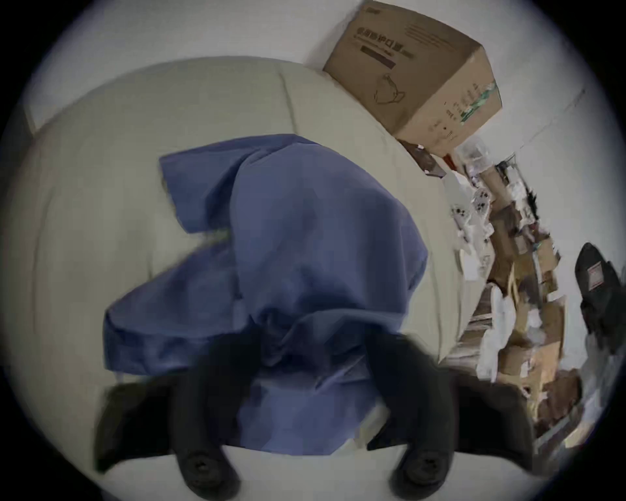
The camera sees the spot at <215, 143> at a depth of 7.9 in.
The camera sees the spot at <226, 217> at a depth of 6.6 in.
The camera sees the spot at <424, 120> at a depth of 18.1 in.
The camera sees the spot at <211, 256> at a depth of 5.9 in.
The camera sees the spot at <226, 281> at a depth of 5.6 in.
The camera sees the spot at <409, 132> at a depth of 20.2 in.
